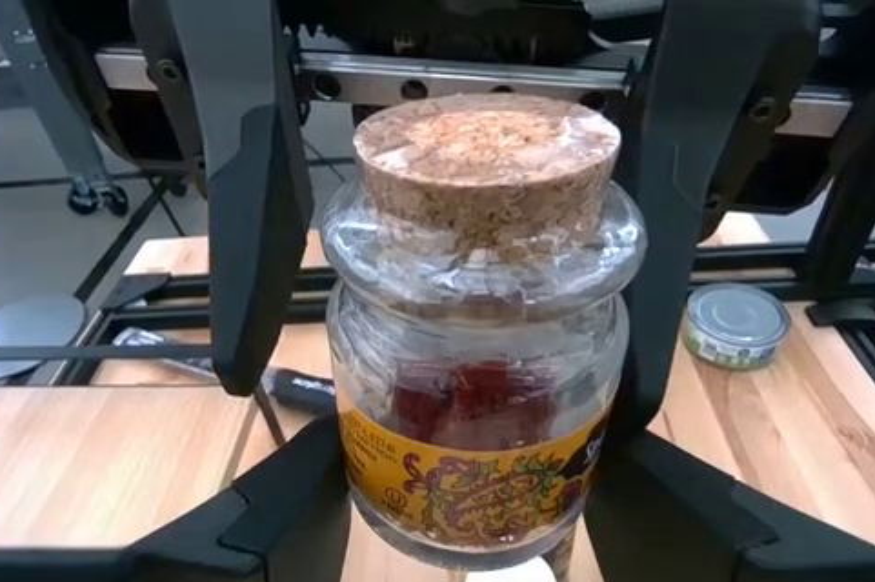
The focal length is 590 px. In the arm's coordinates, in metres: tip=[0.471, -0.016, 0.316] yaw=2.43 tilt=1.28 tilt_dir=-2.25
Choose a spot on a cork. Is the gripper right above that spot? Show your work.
Cork: at (486, 166)
Going straight down, the gripper lands at: (470, 436)
Offset right in the image: about 0.003 m
Offset up in the image: about -0.017 m (measured parallel to the ground, though from here the point appears above the landing spot)
Image right, in the arm's axes = (cos(yaw), sin(yaw)) = (cos(2.43), sin(2.43)) = (-0.757, 0.653)
Image up, in the arm's axes = (-sin(yaw), cos(yaw)) = (-0.653, -0.757)
Move = offset right * image right + offset up * image up = 0.003 * (-0.757, 0.653) + (-0.017) * (-0.653, -0.757) = (0.009, 0.015) m
Target = tip + move = (0.471, -0.016) + (0.009, 0.015) = (0.480, -0.001) m
Distance to move = sqrt(0.009^2 + 0.015^2) = 0.017 m
Lined up (within 0.02 m)? 0.017 < 0.02, so yes
